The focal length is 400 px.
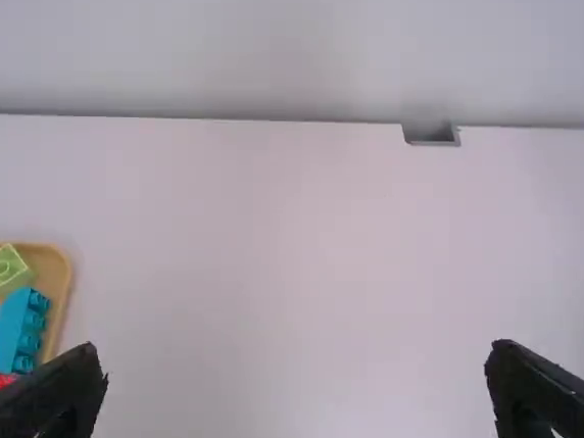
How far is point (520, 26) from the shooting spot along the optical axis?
14.95 inches

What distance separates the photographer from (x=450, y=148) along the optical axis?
0.45m

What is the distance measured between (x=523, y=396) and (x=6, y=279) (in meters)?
0.37

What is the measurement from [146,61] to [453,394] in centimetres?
42.3

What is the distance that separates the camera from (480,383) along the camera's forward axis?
332mm

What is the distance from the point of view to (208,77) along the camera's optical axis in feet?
1.39

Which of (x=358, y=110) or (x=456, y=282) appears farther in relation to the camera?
(x=358, y=110)

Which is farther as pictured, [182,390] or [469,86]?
[469,86]

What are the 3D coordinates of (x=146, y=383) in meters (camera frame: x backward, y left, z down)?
(-0.313, 0.115, 0.130)

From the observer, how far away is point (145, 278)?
35.3cm

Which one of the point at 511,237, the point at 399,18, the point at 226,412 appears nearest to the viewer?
the point at 226,412

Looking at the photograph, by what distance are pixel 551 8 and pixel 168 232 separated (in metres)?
0.41

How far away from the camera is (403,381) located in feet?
1.08

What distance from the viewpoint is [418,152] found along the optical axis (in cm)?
44.6

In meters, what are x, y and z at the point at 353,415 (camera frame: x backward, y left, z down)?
(-0.314, -0.049, 0.155)

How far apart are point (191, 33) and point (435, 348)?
366 mm

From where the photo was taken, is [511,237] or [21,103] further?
[21,103]

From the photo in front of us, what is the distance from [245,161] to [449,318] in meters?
0.25

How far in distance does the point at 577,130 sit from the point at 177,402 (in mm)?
538

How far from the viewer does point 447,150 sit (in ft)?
1.48

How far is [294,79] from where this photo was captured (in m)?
0.43

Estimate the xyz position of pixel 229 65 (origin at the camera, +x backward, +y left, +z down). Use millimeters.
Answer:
(-412, 65, -159)

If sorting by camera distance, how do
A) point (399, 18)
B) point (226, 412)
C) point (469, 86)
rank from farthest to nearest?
point (469, 86)
point (399, 18)
point (226, 412)
